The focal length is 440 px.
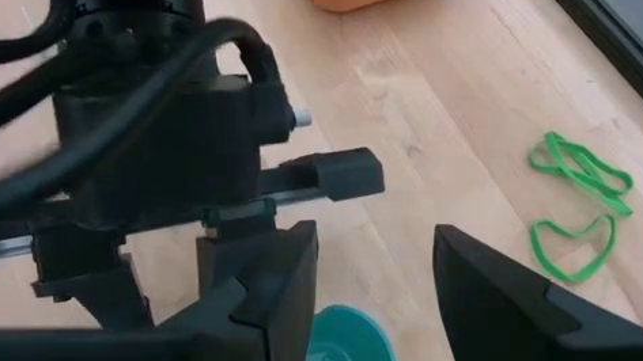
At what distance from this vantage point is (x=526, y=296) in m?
0.069

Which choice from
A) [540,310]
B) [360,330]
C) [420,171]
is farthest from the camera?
[420,171]

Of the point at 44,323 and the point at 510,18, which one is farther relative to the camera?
the point at 510,18

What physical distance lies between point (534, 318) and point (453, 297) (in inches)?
1.15

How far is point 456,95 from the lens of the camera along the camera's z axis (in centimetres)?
33.5

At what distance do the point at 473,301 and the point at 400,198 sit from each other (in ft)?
0.715

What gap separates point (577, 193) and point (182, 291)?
0.273 metres

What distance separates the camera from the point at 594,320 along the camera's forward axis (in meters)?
0.061

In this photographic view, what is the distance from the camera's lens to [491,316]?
75 mm

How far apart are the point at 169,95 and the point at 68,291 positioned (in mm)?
81

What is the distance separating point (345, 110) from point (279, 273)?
258 millimetres

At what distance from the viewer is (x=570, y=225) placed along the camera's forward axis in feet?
0.974

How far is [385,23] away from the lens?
35.9 centimetres

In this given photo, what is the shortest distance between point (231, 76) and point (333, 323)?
140 millimetres

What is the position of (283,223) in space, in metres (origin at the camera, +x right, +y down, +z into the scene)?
(-0.024, 0.027, 0.288)

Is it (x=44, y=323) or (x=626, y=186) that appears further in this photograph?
(x=626, y=186)

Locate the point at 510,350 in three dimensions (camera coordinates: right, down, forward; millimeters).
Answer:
(30, 27, 70)

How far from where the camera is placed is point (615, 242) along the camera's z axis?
0.292 metres

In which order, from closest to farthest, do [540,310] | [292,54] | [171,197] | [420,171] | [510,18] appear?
[540,310]
[171,197]
[420,171]
[292,54]
[510,18]

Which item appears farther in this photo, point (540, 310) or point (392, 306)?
point (392, 306)

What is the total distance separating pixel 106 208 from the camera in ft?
0.386

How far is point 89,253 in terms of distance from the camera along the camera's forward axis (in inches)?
5.97

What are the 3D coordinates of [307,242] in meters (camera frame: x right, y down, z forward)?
(-0.003, 0.013, 0.091)
